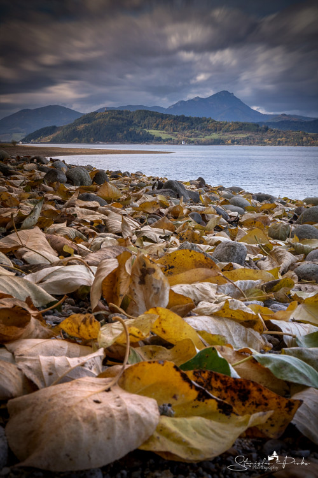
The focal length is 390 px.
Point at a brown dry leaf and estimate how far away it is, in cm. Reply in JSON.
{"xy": [84, 426], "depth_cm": 23.1}
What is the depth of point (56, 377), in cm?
28.8
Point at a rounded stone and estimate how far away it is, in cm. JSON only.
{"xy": [230, 252], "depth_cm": 77.1}
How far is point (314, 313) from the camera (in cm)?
47.8
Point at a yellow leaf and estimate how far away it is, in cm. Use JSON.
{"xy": [196, 436], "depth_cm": 25.7}
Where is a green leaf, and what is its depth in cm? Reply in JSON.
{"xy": [207, 362], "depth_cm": 30.6}
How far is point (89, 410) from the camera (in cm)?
24.2
